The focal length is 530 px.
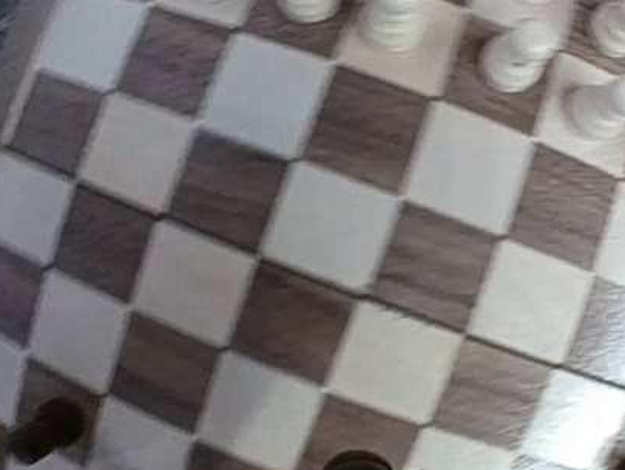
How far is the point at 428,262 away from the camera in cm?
14.3

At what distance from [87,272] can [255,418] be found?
2.59 inches

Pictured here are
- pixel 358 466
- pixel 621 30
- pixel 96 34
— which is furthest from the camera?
pixel 96 34

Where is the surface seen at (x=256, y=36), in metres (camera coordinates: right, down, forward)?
(-0.017, -0.057, 0.146)

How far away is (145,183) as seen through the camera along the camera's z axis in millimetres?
149

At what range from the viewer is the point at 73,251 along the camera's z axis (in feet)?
0.49

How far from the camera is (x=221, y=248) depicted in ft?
0.48

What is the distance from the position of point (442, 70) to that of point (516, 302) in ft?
0.23

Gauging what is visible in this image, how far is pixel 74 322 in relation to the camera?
5.95 inches

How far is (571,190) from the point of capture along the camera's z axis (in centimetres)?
13.9

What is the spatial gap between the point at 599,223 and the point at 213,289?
113 mm

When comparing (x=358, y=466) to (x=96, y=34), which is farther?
(x=96, y=34)

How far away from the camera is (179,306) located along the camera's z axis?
0.487ft

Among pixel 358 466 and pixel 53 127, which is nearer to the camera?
pixel 358 466

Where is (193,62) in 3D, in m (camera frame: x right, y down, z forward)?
(-0.035, -0.050, 0.147)

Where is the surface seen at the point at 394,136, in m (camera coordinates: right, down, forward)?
(0.022, -0.027, 0.143)

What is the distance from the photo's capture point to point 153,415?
150 millimetres

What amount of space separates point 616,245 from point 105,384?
159mm

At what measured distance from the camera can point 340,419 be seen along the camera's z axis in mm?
145

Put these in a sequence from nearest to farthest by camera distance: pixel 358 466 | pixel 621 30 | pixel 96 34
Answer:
1. pixel 358 466
2. pixel 621 30
3. pixel 96 34

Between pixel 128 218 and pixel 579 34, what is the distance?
146mm

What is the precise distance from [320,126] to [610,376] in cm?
11.4

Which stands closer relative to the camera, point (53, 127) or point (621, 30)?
point (621, 30)
